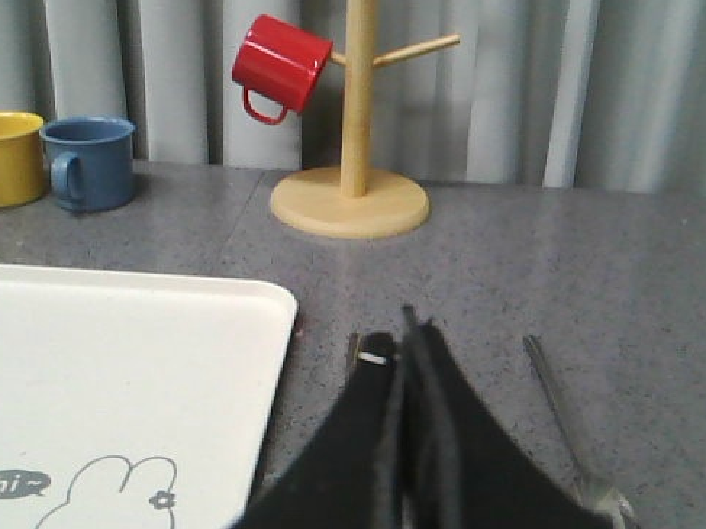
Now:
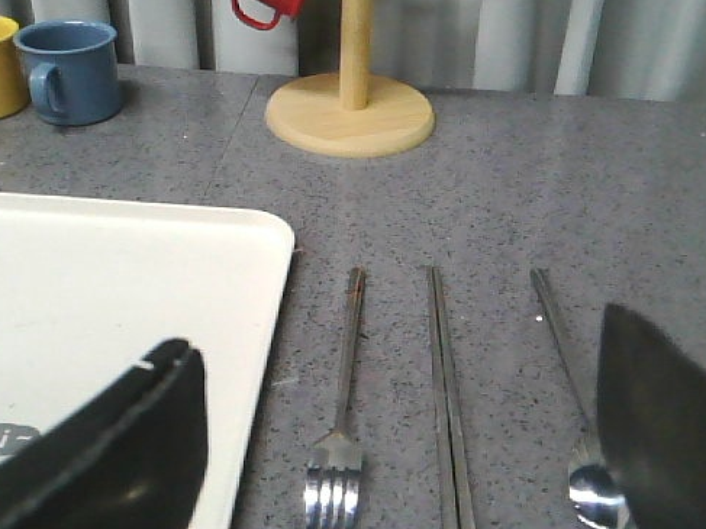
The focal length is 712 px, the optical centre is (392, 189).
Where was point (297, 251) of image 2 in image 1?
[299, 318]
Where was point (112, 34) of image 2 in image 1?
[130, 128]
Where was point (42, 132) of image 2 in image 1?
[59, 217]
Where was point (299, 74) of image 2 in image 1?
[302, 168]
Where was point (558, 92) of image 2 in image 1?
[546, 184]
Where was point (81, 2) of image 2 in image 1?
[102, 103]
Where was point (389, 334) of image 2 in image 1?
hidden
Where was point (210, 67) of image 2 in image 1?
[219, 162]
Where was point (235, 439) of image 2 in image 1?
[238, 485]
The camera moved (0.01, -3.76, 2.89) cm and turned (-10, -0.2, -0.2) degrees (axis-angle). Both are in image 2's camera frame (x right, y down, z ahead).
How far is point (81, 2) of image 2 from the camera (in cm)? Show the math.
Same point in image 1: (102, 103)
Lens distortion: small
Without the rotation = (102, 103) rotated by (10, 0.2, 0.2) degrees = (95, -28)
Shift in y = -28 − 2 = -30 px
Pixels from centre = -28 − 189 = -217 px
Depth = (focal length × move down − pixels from centre × move ahead) ÷ shift = (712 × (-3.76) − (-217) × 2.89) ÷ (-30) = (-2677.12 − (-627.13)) ÷ (-30) = -2049.99 ÷ (-30) = 68.3 cm
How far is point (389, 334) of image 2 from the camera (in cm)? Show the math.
Same point in image 1: hidden, so can't triangulate
Estimated depth ≈ 40.7 cm
